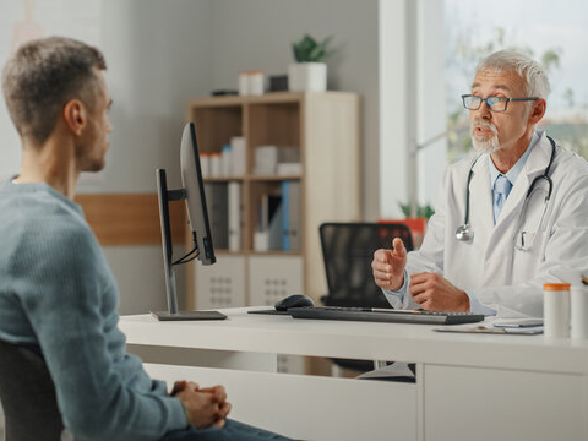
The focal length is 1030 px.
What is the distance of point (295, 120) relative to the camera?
18.9 ft

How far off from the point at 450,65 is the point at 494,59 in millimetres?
2628

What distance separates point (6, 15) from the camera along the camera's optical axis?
17.3 ft

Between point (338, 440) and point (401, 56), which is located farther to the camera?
point (401, 56)

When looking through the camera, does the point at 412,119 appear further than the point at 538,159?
Yes

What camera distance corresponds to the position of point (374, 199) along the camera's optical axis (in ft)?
18.4

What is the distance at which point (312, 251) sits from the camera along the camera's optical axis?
210 inches

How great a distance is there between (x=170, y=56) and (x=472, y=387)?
13.7 ft

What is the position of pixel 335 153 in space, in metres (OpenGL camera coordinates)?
(0.22, 0.36, -5.48)

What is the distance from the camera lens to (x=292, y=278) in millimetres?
5369

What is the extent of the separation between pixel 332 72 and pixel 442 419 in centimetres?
379

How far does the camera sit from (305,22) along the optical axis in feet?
19.0

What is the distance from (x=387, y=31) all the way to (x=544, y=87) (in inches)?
99.8

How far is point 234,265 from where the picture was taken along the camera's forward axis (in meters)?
5.56

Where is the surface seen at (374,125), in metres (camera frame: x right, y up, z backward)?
(0.44, 0.52, -5.60)

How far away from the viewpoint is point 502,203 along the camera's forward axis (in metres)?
3.10

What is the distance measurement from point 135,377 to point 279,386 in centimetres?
65

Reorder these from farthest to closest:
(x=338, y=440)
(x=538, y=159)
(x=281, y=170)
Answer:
(x=281, y=170), (x=538, y=159), (x=338, y=440)

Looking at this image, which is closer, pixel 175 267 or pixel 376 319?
pixel 376 319

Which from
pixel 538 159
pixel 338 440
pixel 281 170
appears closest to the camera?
pixel 338 440

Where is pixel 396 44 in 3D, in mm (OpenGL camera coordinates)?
(569, 978, -5735)

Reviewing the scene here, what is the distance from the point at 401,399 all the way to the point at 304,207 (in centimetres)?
317

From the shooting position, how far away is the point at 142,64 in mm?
5793
